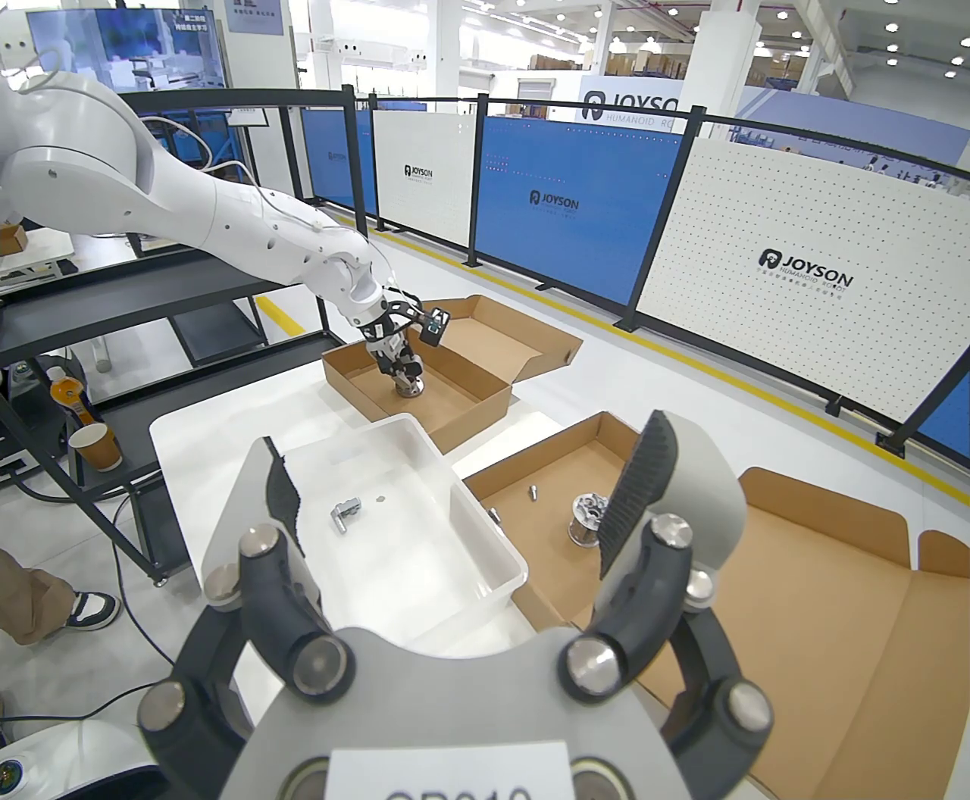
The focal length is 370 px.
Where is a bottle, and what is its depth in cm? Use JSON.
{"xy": [69, 392], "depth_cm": 72.1}
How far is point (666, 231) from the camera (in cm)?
180.1
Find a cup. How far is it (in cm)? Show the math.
Position in the image: (95, 442)
Opposite edges: (83, 427), (110, 469)
Size in pixels = √((110 − 83)² + (469 − 427)²) = 50 px
True size ≈ 10.6 cm
Depth = focal length × true size ÷ size in pixels = 370 × 10.6 ÷ 50 = 78.4 cm
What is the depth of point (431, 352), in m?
0.773
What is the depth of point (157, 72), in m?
2.426
